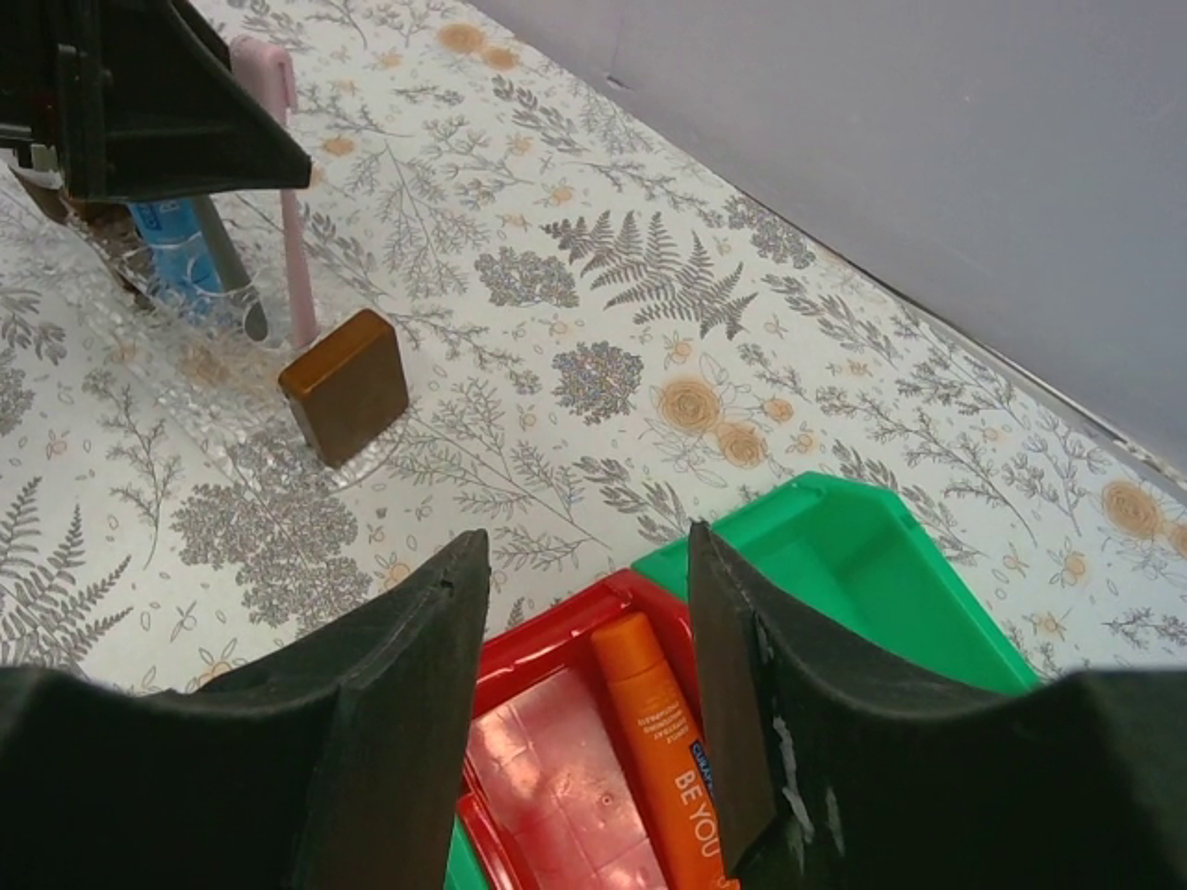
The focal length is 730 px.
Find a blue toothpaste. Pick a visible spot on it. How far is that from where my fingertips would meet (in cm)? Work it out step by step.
Where the fingertips would meet: pixel (587, 547), depth ≈ 14.9 cm
Blue toothpaste: pixel (167, 223), depth ≈ 37.3 cm
Forward = object depth - fingertip depth = 37.3 - 14.9 = 22.4 cm
Right of the fingertips ≈ -21.9 cm
Down from the fingertips ≈ -13.8 cm
Straight-line distance = √(forward² + right² + down²) = √(22.4² + (-21.9)² + (-13.8)²) = 34.2 cm
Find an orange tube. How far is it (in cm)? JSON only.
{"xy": [657, 722], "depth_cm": 31.8}
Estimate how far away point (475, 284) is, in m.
0.482
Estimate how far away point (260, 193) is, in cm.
49.8
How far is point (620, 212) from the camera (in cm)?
52.9
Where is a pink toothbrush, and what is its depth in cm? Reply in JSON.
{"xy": [262, 65], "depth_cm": 28.1}
